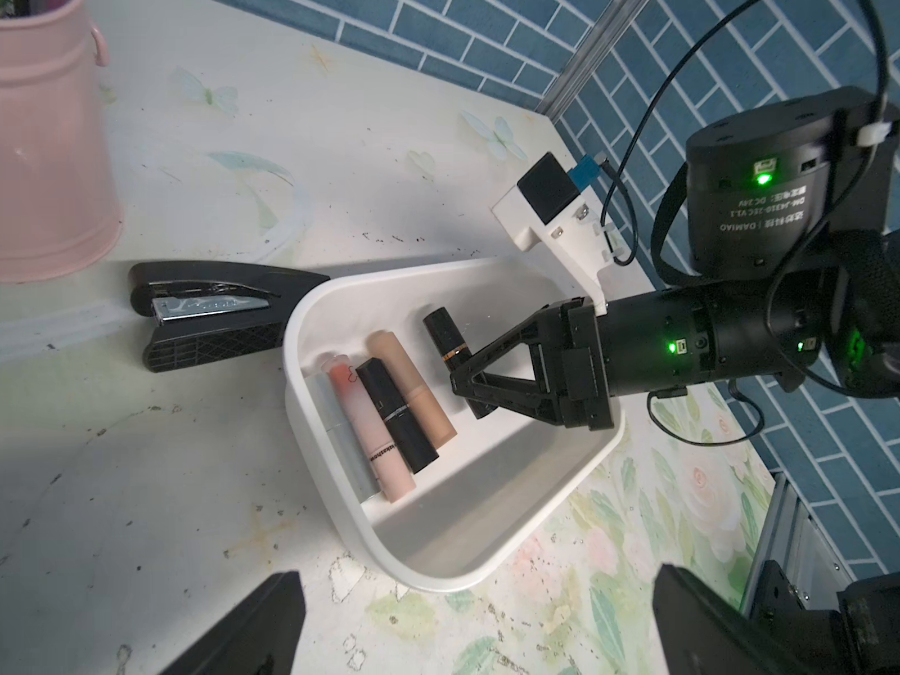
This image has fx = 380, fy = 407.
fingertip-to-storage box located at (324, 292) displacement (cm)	left by 7.9, up by 3.0, forward by 12.6
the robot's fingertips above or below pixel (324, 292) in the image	below
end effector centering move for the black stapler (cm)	left by 13.9, up by 1.8
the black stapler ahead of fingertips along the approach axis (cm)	12.6
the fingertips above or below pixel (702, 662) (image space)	above
